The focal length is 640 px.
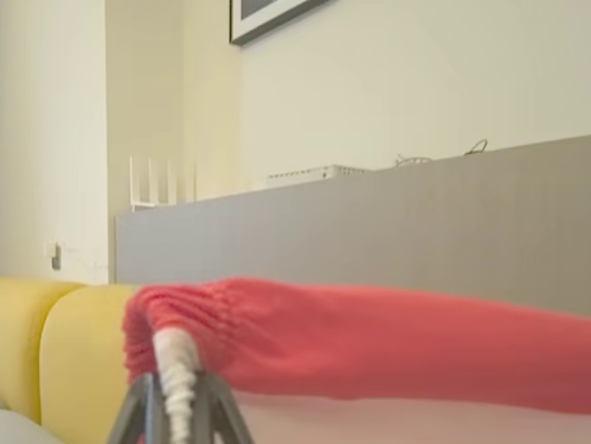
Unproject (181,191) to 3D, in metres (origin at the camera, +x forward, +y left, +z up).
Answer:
(2.166, 0.382, 0.104)

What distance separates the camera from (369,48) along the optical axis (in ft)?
5.16

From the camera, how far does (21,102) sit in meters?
2.84

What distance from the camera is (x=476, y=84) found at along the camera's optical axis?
1344 millimetres

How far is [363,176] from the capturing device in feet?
3.84

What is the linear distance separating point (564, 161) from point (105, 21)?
1608 mm

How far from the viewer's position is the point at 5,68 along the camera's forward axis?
3.07m

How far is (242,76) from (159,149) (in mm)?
375

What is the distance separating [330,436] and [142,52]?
2.15 metres

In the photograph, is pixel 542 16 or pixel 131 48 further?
pixel 131 48

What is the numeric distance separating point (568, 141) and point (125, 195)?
145.0cm

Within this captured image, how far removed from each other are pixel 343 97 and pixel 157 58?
0.81 meters

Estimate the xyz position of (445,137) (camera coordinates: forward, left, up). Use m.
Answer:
(1.388, -0.289, 0.159)

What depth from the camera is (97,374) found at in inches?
50.49

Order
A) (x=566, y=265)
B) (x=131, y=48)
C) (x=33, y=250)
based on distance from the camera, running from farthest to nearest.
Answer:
(x=33, y=250) > (x=131, y=48) > (x=566, y=265)

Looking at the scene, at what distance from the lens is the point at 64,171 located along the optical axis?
236.1cm

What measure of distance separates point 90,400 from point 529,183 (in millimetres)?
928

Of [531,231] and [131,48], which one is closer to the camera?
[531,231]

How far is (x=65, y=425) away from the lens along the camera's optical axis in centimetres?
141.1

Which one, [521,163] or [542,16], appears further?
[542,16]

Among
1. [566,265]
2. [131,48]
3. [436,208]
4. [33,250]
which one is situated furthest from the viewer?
[33,250]

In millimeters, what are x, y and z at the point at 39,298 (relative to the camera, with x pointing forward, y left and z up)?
(1728, 725, -208)

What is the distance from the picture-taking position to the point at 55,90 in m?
2.45
